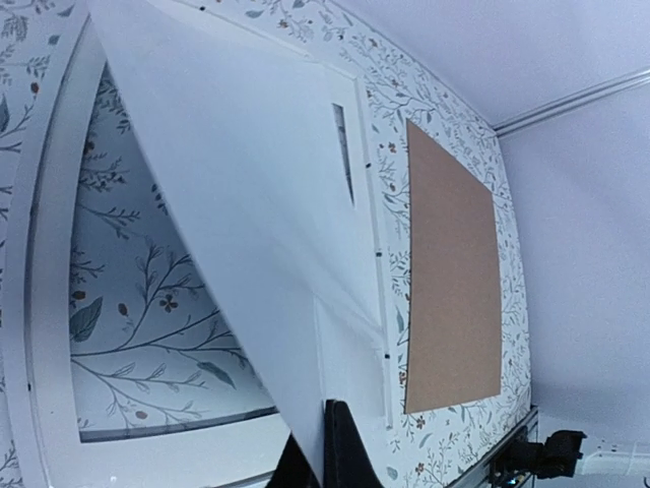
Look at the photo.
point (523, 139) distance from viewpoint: 79.0 cm
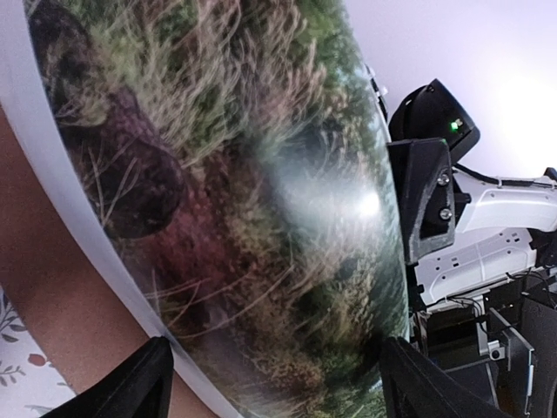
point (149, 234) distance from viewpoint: 7.6 cm
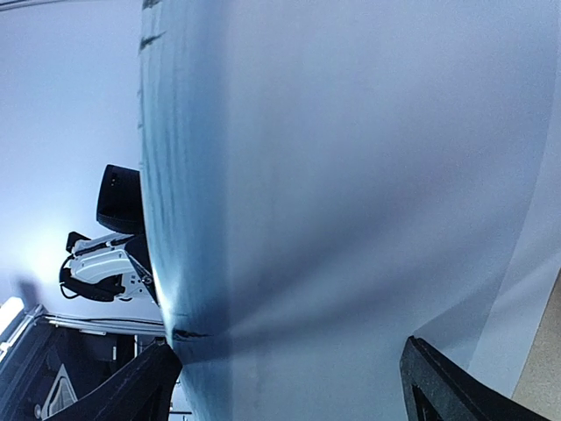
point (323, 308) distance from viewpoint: 9.5 cm
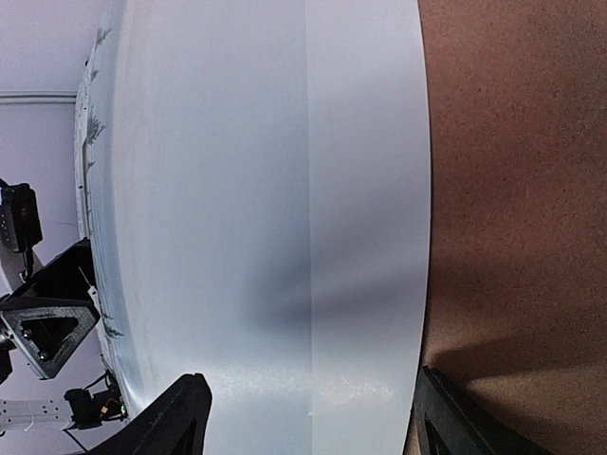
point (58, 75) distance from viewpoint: 57.9 cm
